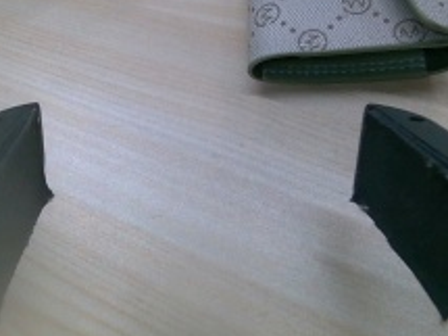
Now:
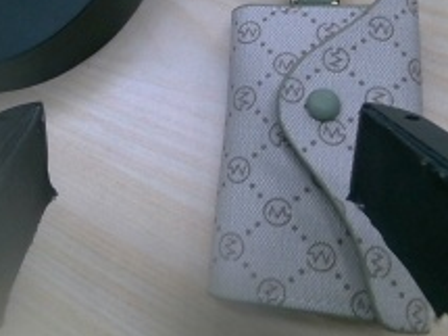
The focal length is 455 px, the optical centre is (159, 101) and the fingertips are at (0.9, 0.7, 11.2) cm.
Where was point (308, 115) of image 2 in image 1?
out of view
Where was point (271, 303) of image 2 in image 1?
[314, 50]
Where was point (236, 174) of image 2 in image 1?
out of view
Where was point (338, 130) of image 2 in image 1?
out of view
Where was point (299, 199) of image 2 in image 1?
out of view
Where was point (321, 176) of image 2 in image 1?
out of view
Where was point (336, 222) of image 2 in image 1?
out of view
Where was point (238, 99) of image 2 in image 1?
out of view
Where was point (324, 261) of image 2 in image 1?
[359, 5]
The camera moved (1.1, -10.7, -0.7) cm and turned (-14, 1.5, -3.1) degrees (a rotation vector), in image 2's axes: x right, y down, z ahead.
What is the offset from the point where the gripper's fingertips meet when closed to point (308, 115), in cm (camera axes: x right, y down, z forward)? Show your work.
Match in image 1: out of view, so can't triangulate
Depth ≈ 14.1 cm
Right of the camera = (x - centre x) * depth / focal length = (308 - 159) * 14.1 / 455 = 4.6 cm
Down from the camera = (y - centre y) * depth / focal length = (115 - 101) * 14.1 / 455 = 0.4 cm
Offset = (right, down, depth) - fingertips = (4.6, 0.4, 14.1) - (0.9, 0.7, 11.2) = (3.7, -0.3, 2.9) cm
Would closing now pinch that exact spot? no
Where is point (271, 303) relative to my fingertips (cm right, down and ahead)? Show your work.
Match in image 1: (314, 50)
Lens distortion: small
Without the rotation = (314, 50) rotated by (14, -1.5, 3.1) degrees = (315, -58)
Shift in y = -58 - 303 = -361 px
Pixels from centre = -58 - 101 = -159 px
Depth = (focal length * move down - pixels from centre * move ahead) / shift = (455 * (-10.7) - (-159) * (-0.7)) / (-361) = (-4868.5 - 111.3) / (-361) = -4979.8 / (-361) = 13.8 cm
Right of the camera = (x - centre x) * depth / focal length = (271 - 159) * 13.8 / 455 = 3.4 cm
Down from the camera = (y - centre y) * depth / focal length = (303 - 101) * 13.8 / 455 = 6.1 cm
Offset = (right, down, depth) - fingertips = (3.4, 6.1, 13.8) - (0.9, 0.7, 11.2) = (2.5, 5.4, 2.6) cm
Would closing now pinch that exact spot? no
